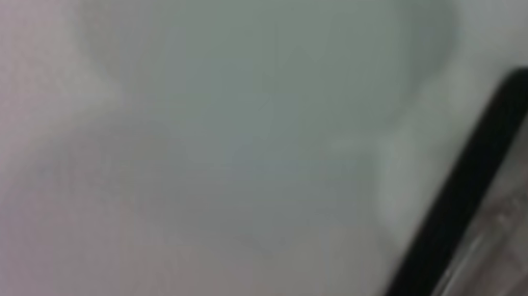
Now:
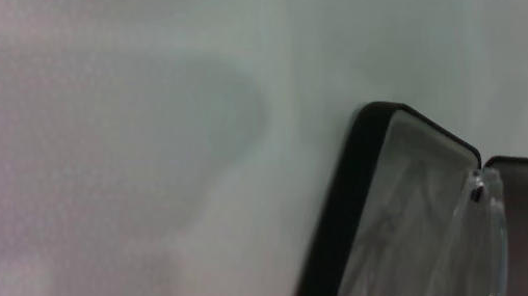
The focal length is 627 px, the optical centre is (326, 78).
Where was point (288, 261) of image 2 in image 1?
[376, 257]
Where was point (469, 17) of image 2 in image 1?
out of view
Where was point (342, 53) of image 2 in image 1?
[440, 37]
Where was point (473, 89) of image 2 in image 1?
out of view
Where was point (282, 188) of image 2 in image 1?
[367, 185]
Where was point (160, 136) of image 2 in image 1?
[227, 140]
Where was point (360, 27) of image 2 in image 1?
[463, 6]
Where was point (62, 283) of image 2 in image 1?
[132, 284]
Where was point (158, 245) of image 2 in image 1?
[230, 246]
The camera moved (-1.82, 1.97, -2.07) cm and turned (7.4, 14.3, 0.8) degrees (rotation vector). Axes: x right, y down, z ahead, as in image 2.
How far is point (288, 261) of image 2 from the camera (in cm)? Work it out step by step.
Match in image 1: (376, 257)
Lens distortion: small
Without the rotation = (376, 257) rotated by (-7.4, -14.3, -0.8) degrees = (220, 352)
Shift in y = 352 - 261 = 91 px
Pixels from centre = 352 - 78 = 274 px
Depth = (focal length * move down - pixels from centre * move ahead) / shift = (627 * 1.97 - 274 * (-2.07)) / 91 = (1235.19 - (-567.18)) / 91 = 1802.37 / 91 = 19.8 cm
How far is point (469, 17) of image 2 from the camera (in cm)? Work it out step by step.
Match in image 1: out of view, so can't triangulate
Depth by eye: about 25.6 cm
